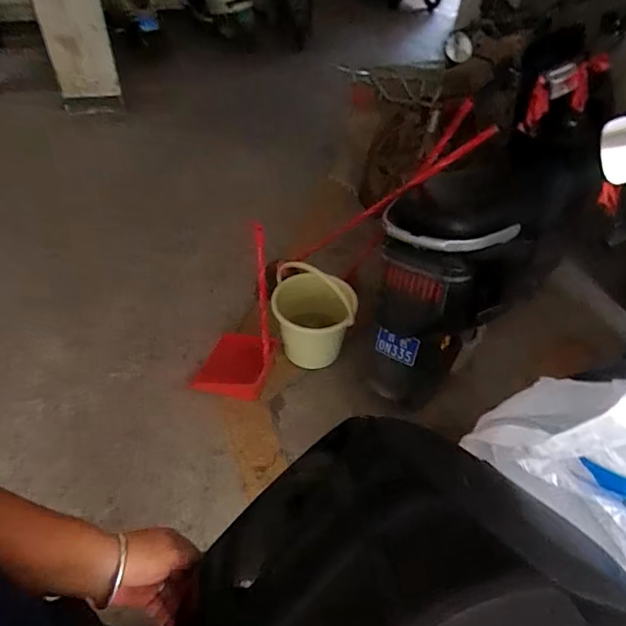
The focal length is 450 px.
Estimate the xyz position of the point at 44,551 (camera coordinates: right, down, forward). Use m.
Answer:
(-0.232, 0.205, 0.385)

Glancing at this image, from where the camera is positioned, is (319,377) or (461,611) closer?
(461,611)

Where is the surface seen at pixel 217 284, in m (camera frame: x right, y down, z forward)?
(-0.437, -0.133, 2.043)

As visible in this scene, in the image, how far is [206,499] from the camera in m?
1.358

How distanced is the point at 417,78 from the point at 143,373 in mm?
1741

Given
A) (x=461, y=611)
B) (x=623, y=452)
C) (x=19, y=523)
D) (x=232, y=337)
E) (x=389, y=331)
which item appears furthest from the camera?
(x=232, y=337)

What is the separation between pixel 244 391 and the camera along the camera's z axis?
153.6 cm

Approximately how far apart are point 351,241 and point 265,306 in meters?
0.785

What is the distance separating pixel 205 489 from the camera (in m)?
1.366

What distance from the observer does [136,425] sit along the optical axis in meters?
1.474

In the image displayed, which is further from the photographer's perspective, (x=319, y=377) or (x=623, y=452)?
(x=319, y=377)

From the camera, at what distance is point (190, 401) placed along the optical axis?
156.0cm

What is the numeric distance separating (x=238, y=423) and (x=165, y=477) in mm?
278

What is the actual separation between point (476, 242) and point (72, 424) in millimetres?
1367

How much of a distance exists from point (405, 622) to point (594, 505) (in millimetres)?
305

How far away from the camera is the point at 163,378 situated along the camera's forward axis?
63.02 inches

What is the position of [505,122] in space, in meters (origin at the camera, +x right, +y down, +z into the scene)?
(0.834, -0.826, 1.939)

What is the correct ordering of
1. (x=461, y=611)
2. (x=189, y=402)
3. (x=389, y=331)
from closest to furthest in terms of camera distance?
(x=461, y=611), (x=389, y=331), (x=189, y=402)

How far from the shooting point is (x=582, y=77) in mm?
1646

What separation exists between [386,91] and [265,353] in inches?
53.37

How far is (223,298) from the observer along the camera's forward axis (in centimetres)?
203.9

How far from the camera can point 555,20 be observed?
7.476 ft

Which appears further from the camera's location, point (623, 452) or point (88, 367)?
point (88, 367)
